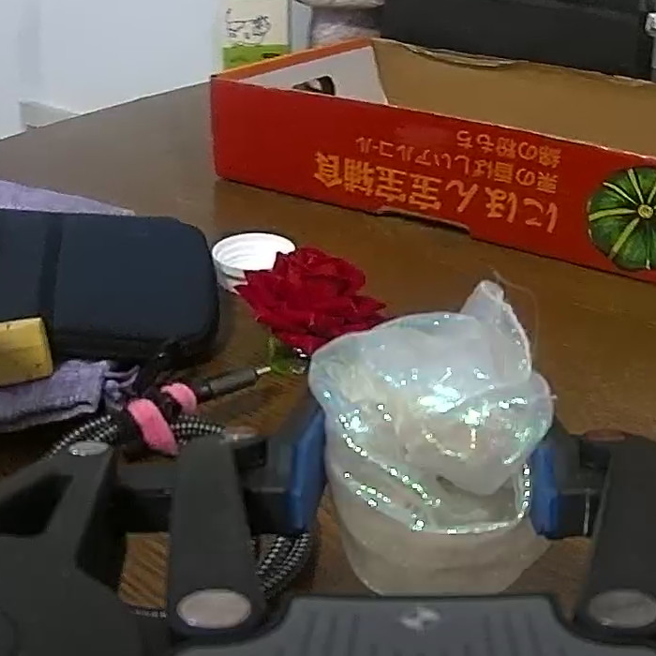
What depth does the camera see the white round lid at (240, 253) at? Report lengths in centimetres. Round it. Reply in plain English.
The camera is separated from the white round lid at (240, 253) by 33 centimetres.
